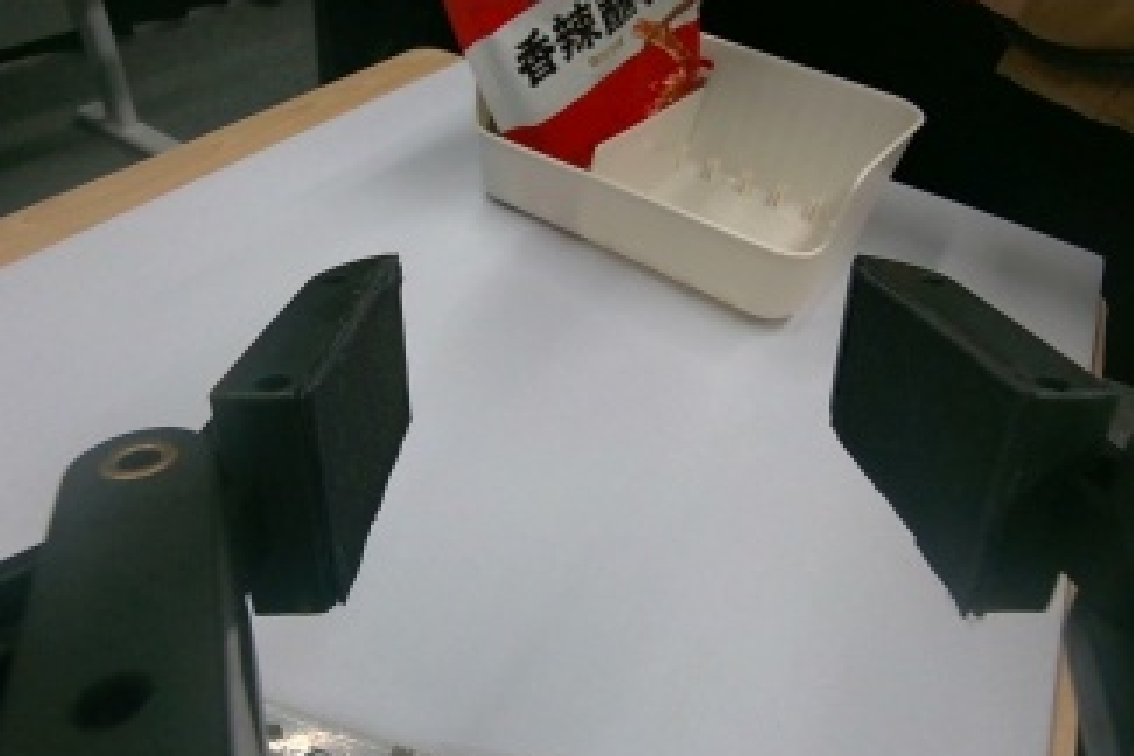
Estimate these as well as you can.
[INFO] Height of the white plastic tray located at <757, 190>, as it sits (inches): 3
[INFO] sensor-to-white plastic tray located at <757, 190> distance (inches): 20
